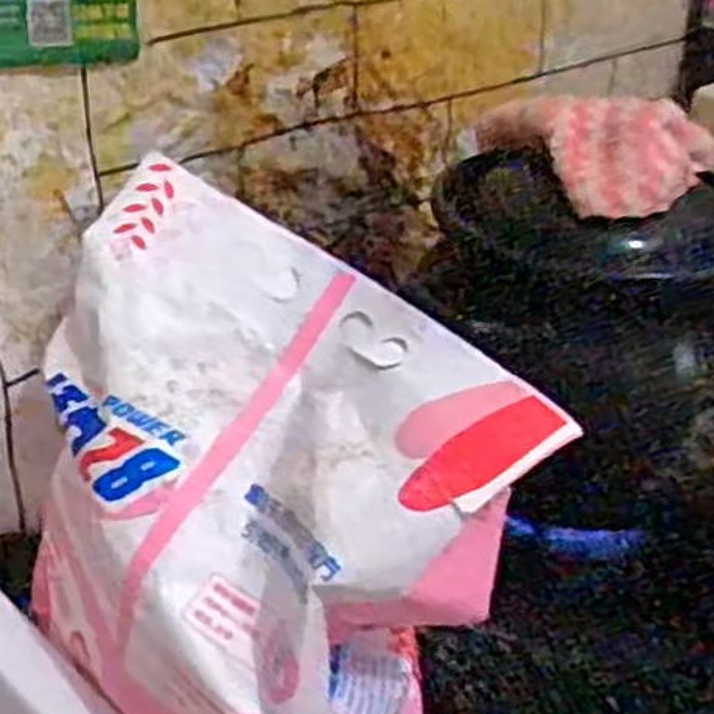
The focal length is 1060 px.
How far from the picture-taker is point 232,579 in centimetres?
43.2

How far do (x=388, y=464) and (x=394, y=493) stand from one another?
0.051 ft

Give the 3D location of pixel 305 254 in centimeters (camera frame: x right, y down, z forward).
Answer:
(-2.3, -4.5, 46.7)

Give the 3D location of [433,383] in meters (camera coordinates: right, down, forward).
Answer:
(0.029, 0.010, 0.423)

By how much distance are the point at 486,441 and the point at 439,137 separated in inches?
14.91

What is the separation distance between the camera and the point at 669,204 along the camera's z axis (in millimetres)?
507

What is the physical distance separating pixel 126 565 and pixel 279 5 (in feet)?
1.092

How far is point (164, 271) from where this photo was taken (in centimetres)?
46.4

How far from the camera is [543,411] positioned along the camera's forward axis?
40.1 centimetres

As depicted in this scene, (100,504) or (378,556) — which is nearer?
(378,556)

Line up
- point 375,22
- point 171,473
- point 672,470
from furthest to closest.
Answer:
point 375,22 → point 672,470 → point 171,473

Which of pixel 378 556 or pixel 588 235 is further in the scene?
pixel 588 235

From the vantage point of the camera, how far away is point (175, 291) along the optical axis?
463mm

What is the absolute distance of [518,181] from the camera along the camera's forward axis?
593mm

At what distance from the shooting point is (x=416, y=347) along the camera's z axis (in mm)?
434

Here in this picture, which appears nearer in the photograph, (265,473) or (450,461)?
(450,461)

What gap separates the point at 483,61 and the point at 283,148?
0.179 meters

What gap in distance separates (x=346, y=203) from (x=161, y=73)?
0.576 ft

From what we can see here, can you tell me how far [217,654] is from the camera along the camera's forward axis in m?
0.418

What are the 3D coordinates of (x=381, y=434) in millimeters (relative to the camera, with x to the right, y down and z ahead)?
(9, 30, 418)

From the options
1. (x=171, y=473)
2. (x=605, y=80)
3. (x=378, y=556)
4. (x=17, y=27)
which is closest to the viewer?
(x=378, y=556)

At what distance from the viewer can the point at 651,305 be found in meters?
0.531

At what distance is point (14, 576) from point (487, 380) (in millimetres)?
309
